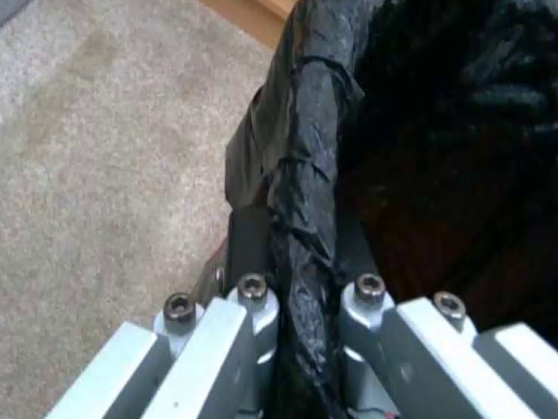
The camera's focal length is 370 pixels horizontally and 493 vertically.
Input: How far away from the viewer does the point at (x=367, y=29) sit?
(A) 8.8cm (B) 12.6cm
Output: (B)
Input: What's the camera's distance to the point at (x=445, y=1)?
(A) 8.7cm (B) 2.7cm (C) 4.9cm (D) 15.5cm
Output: (D)
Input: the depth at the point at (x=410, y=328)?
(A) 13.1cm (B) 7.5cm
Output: (B)
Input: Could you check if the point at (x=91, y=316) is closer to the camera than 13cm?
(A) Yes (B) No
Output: (B)
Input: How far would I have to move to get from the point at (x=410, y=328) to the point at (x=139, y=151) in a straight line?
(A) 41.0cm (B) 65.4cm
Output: (A)
